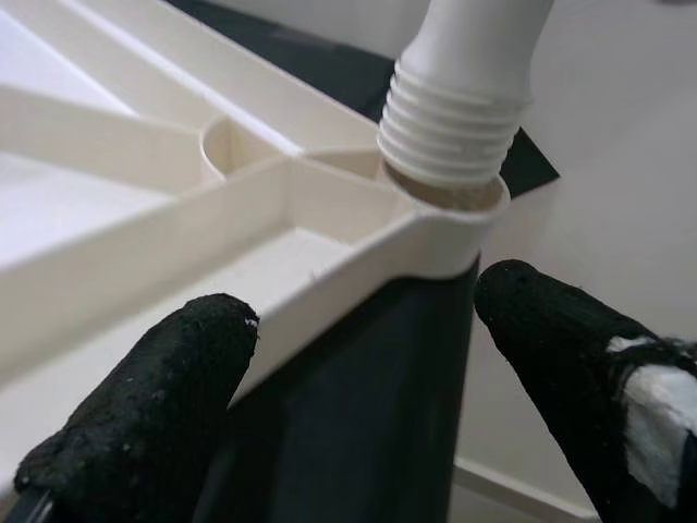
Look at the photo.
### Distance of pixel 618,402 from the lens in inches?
2.4 in.

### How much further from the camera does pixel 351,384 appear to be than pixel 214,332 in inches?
3.0 in.

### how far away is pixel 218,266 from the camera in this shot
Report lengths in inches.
7.4 in.

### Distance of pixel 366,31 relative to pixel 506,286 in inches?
13.9 in.

